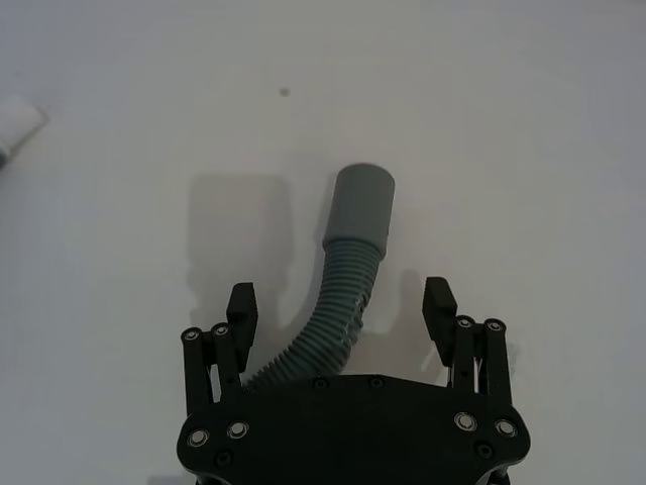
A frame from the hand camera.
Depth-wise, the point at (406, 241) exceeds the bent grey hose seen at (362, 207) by 0.028 meters.
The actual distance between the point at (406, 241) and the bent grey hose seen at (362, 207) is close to 0.040 meters.
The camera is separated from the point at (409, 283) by 0.192 meters.
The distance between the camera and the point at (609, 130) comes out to 0.234 meters.
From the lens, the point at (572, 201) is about 0.213 meters away.
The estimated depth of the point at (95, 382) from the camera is 0.165 meters.
